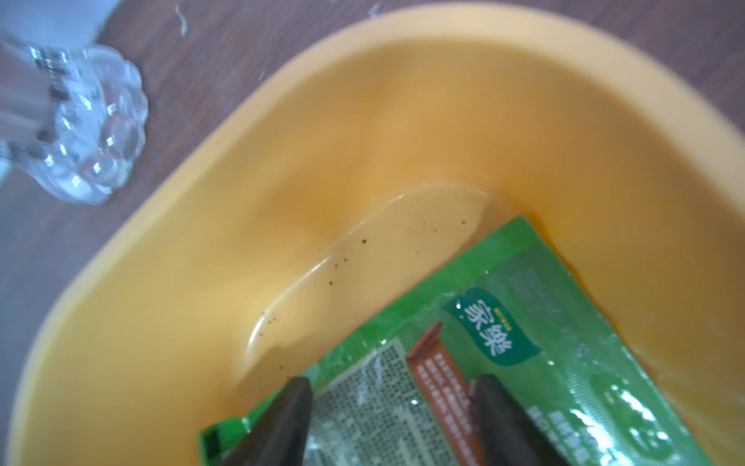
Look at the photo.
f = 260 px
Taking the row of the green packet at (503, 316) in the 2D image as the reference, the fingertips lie below it.
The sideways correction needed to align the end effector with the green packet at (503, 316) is 0.04 m to the right.
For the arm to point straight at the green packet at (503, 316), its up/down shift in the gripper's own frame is 0.02 m up.
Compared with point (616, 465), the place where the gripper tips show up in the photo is higher.
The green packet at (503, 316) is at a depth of 0.09 m.
